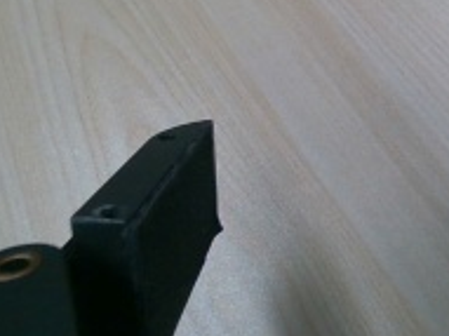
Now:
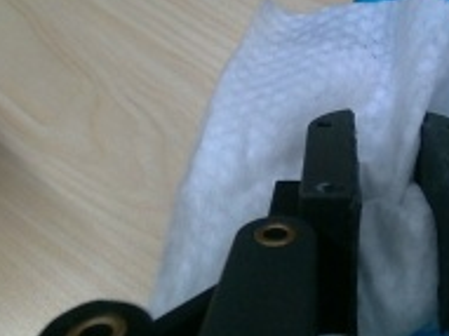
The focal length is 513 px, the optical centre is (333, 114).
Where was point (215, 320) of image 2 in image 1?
on the gripper
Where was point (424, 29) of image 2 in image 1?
out of view
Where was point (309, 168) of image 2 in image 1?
on the gripper
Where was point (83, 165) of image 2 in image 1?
out of view
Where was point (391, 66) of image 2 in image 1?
out of view
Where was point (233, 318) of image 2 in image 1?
on the gripper
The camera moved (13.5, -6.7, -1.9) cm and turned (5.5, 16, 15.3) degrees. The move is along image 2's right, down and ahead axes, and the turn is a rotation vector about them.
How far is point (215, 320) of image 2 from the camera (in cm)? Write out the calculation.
In image 1: it moves with the camera, so can't triangulate
Depth ≈ 5.3 cm
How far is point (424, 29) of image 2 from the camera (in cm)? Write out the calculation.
In image 1: out of view, so can't triangulate
Depth ≈ 11.6 cm
